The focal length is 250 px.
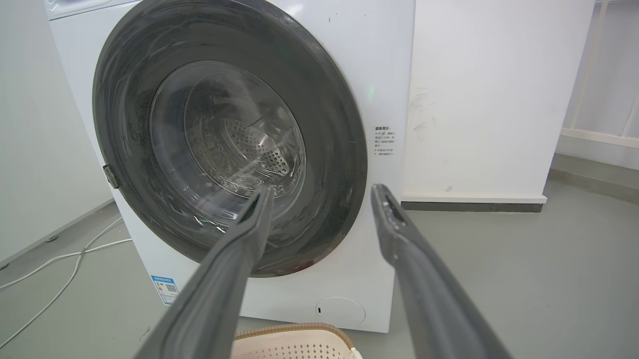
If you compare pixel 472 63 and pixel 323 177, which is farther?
pixel 472 63

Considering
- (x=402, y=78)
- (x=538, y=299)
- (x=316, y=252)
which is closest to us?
(x=402, y=78)

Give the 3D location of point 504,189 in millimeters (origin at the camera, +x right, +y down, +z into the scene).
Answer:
(692, 45, 904)

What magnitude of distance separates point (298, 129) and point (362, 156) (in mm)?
107

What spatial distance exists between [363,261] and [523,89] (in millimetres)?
754

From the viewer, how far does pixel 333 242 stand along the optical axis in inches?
16.19

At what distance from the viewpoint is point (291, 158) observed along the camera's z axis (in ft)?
1.55

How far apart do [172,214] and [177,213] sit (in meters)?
0.01

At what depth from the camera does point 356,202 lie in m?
0.37

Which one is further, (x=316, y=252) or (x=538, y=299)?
(x=538, y=299)

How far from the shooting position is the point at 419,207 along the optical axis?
1015 mm

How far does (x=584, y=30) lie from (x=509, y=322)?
817mm

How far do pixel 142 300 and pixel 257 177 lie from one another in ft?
2.08

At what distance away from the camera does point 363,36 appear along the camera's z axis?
32.9 centimetres

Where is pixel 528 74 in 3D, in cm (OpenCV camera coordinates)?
(64.1, -31.7, 72.9)

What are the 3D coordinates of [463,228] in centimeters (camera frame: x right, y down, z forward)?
(53.1, 18.5, 89.6)

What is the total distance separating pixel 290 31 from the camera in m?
0.30

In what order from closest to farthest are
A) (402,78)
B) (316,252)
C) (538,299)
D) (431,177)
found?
(402,78)
(316,252)
(538,299)
(431,177)

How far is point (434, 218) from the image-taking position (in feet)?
3.16

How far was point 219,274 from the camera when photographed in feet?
0.23

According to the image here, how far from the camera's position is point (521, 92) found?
75.7 cm

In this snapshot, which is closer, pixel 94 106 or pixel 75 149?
pixel 94 106

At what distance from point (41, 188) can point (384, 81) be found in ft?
4.85
